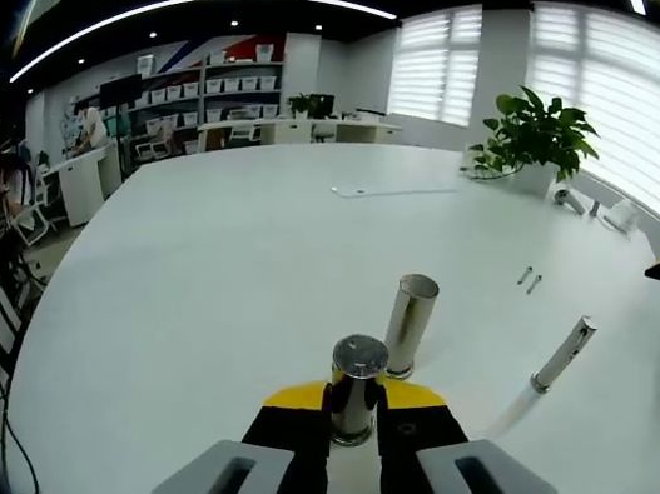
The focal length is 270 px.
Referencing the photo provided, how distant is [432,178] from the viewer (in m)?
0.592

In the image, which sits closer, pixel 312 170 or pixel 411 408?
pixel 411 408

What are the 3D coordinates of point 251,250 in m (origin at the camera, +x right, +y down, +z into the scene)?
(-0.080, 0.003, 0.260)

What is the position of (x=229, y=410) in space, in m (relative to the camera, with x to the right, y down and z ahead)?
(-0.057, 0.088, 0.117)

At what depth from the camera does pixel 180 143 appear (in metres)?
3.960

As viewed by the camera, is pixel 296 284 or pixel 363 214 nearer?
pixel 296 284

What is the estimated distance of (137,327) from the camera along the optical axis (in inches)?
6.23

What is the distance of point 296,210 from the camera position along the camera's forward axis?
356 mm

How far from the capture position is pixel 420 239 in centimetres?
30.2

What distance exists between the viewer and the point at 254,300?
198 mm

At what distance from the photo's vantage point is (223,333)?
0.166 metres

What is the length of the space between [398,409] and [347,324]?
0.349 ft

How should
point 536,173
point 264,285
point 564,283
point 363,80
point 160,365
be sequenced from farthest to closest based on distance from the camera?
point 363,80 > point 536,173 > point 564,283 > point 264,285 > point 160,365

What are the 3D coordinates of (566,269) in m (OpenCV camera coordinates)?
(0.338, 0.025, 0.266)

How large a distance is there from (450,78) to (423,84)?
1.630 ft

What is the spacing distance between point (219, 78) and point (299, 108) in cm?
223.8

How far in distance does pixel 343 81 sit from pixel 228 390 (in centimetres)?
584.3

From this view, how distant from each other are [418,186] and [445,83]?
10.588 feet

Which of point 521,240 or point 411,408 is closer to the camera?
point 411,408

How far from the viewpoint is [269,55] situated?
12.597 feet

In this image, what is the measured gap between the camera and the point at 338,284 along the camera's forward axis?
0.221 m

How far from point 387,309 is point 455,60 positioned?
11.827ft

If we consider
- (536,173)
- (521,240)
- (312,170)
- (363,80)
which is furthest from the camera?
(363,80)
